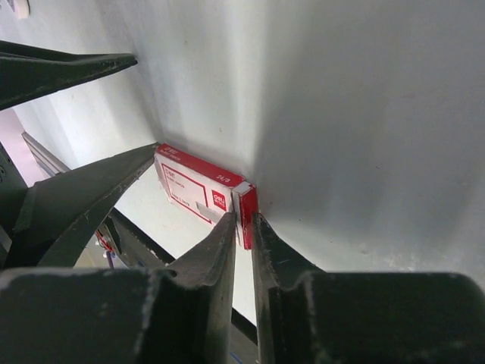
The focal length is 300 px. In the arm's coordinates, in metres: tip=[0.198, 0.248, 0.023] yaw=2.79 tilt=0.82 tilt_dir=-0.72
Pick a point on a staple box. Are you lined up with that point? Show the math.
Staple box: at (199, 188)
Where the gripper would land if lowered straight down: (243, 217)
Offset right in the image ≈ -0.027 m
Offset up in the image ≈ 0.007 m
Image right, in the arm's axes = (cos(yaw), sin(yaw)) = (cos(2.79), sin(2.79)) = (-0.939, 0.344)
Image up, in the arm's axes = (-sin(yaw), cos(yaw)) = (-0.344, -0.939)
Move = offset right × image right + offset up × image up = -0.027 × (-0.939, 0.344) + 0.007 × (-0.344, -0.939) = (0.023, -0.016) m
Goal = tip + move = (0.198, 0.248) + (0.023, -0.016) = (0.221, 0.232) m
Length of the move = √(0.023² + (-0.016)²) = 0.028 m
Lined up (within 0.02 m)? 0.028 ≥ 0.02, so no
